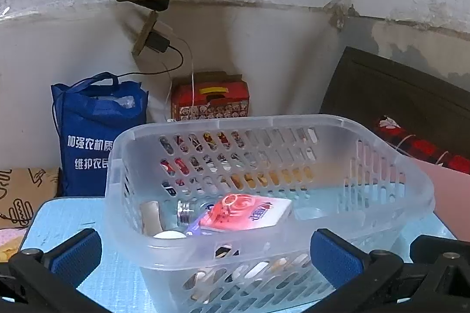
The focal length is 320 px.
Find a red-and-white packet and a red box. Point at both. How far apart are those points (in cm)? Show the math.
Red-and-white packet: at (249, 213), depth ≈ 28.2 cm
Red box: at (210, 102), depth ≈ 104.9 cm
Gap across the image ≈ 23.2 cm
Depth gap = 104.9 - 28.2 = 76.7 cm
Straight-line distance = sqrt(gap across the image^2 + depth gap^2) = sqrt(23.2^2 + 76.7^2) = 80.1 cm
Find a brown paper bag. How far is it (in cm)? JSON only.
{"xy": [6, 198], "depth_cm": 82.3}
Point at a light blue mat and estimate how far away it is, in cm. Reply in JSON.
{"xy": [63, 219], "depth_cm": 39.6}
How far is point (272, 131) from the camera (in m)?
0.373
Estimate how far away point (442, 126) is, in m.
0.842
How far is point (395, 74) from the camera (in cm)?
101.3
